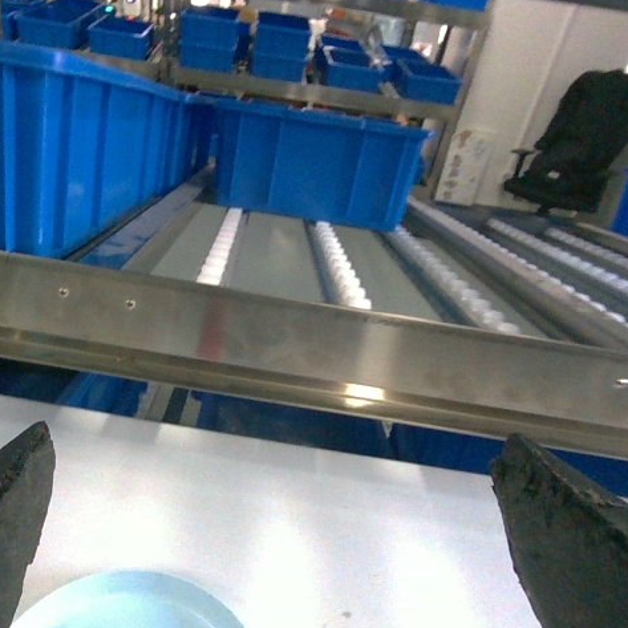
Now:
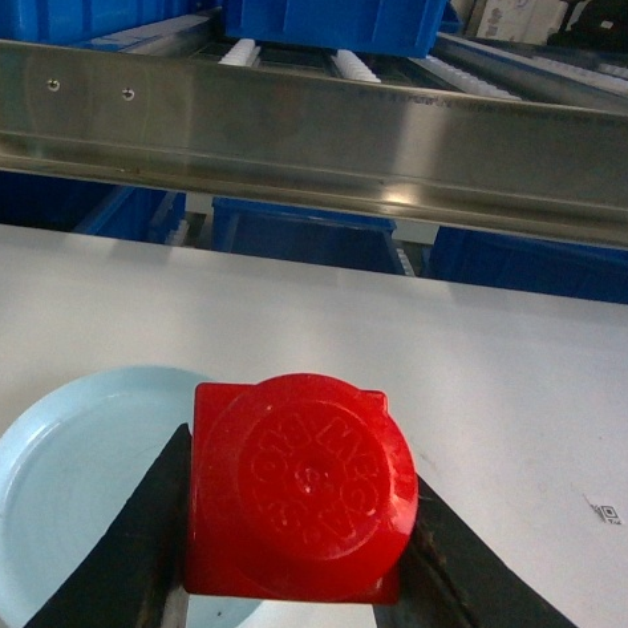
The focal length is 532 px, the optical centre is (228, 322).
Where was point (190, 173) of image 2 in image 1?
[181, 364]
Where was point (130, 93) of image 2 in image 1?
[132, 303]
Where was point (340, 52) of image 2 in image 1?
[319, 224]
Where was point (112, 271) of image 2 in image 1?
[102, 449]
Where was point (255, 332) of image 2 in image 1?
[237, 522]
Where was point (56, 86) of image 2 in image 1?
[65, 294]
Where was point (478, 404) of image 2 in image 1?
[451, 606]
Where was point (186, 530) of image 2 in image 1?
on the gripper
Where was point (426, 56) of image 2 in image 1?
[395, 228]
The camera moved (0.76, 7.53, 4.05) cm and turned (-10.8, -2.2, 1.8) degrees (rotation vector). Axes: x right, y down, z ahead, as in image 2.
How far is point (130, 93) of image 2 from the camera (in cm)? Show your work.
Same point in image 1: (132, 303)
Lens distortion: small
With the camera's turn undone = (132, 303) rotated by (10.8, 2.2, -1.8) degrees = (149, 204)
Parallax in y = 204 - 93 = 111 px
Pixels from centre = 204 - 322 = -118 px
Depth = (focal length * move down - pixels from centre * move ahead) / parallax = (532 * 7.53 - (-118) * 4.05) / 111 = (4005.96 - (-477.9)) / 111 = 4483.86 / 111 = 40.4 cm
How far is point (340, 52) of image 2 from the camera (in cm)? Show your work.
Same point in image 1: (319, 224)
Lens distortion: small
With the camera's turn undone = (319, 224) rotated by (10.8, 2.2, -1.8) degrees = (341, 111)
Parallax in y = 111 - 52 = 59 px
Pixels from centre = 111 - 322 = -211 px
Depth = (focal length * move down - pixels from centre * move ahead) / parallax = (532 * 7.53 - (-211) * 4.05) / 59 = (4005.96 - (-854.55)) / 59 = 4860.51 / 59 = 82.4 cm
